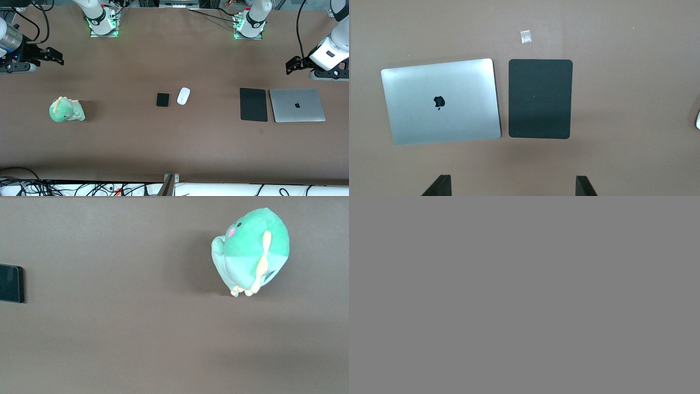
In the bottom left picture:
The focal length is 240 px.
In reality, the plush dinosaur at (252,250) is 4 inches wide.
